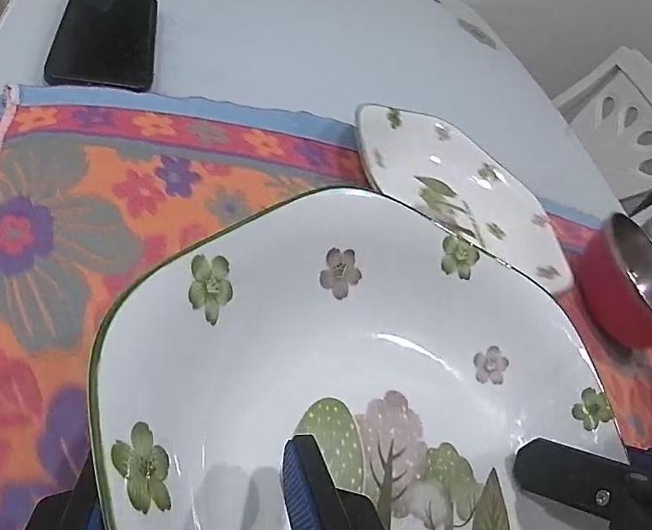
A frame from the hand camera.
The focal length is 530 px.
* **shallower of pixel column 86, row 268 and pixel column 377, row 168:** Pixel column 86, row 268
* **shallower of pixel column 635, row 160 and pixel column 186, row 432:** Pixel column 186, row 432
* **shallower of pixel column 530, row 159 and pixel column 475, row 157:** Pixel column 475, row 157
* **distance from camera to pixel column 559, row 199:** 555 millimetres
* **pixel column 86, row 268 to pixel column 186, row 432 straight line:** 140 millimetres
